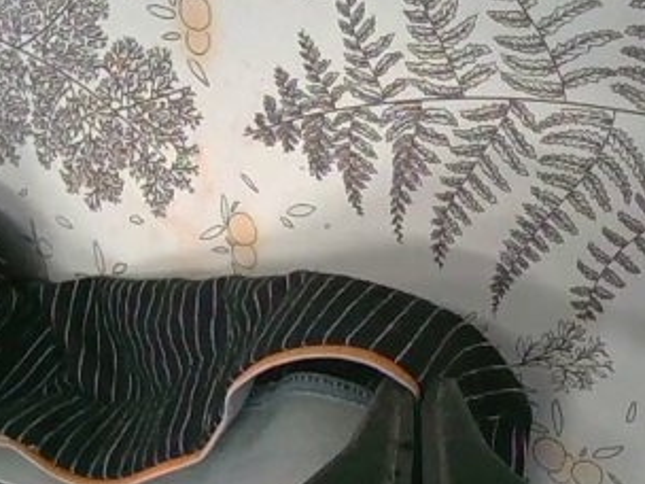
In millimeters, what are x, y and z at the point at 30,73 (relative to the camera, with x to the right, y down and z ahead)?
(-89, -52, 275)

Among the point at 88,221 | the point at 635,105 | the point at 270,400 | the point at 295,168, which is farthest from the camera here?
the point at 88,221

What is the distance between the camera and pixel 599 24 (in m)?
0.173

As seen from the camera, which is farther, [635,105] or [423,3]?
[423,3]

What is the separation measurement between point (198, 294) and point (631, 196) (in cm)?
12.5

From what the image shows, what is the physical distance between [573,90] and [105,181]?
0.151 meters

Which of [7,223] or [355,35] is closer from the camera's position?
[355,35]

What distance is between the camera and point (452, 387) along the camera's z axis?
0.133m

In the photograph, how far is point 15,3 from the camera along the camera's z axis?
271mm

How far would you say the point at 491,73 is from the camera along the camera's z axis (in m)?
0.189

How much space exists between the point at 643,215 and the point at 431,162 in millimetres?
53

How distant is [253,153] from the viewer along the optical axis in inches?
9.17

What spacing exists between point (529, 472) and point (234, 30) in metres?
0.139

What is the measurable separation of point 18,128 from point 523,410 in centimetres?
18.8

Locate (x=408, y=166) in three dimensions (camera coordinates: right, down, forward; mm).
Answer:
(22, -18, 207)

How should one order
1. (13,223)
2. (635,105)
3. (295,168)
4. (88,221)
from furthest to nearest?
(13,223) → (88,221) → (295,168) → (635,105)

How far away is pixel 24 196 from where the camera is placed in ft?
0.956

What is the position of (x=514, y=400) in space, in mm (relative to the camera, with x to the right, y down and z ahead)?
(44, 36, 185)

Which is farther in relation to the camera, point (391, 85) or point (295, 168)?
point (295, 168)

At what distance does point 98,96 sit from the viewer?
26.0cm

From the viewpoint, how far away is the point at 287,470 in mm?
188

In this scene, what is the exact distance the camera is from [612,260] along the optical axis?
0.599 feet

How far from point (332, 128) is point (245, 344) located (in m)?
0.060
